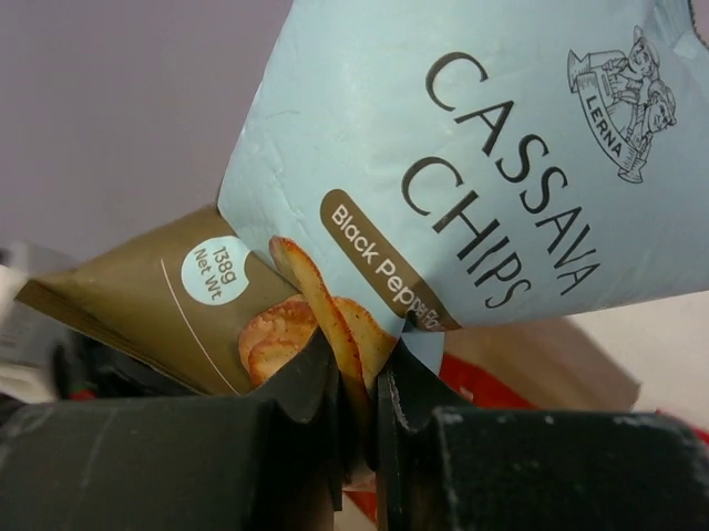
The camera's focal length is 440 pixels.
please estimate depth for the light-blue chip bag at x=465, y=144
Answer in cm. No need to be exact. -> Its depth is about 9 centimetres.
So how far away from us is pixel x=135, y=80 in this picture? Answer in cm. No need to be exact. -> Estimated at 42 centimetres.
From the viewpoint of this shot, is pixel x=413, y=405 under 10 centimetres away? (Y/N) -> Y.
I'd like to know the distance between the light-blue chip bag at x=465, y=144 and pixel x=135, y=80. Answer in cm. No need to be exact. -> About 44 centimetres apart.
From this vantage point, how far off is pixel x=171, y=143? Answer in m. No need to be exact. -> 0.48 metres or so.
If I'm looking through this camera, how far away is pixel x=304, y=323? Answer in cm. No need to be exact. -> Somewhere near 14 centimetres.
